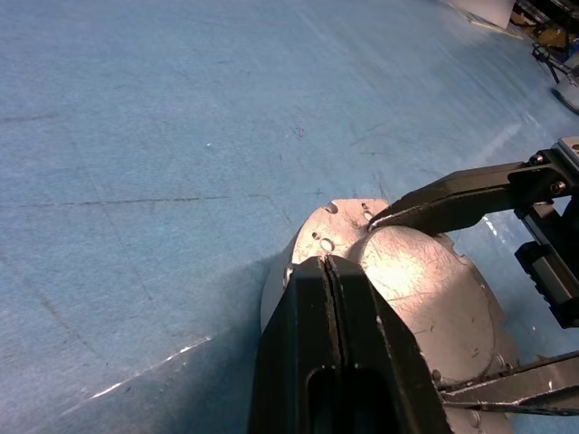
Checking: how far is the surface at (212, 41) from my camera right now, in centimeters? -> 23.8
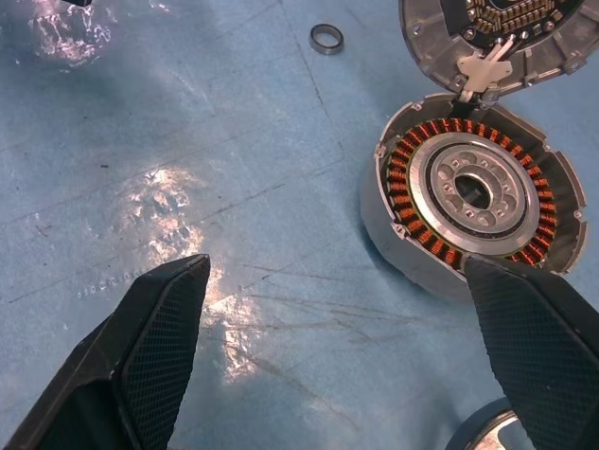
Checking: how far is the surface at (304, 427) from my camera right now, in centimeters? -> 14.1
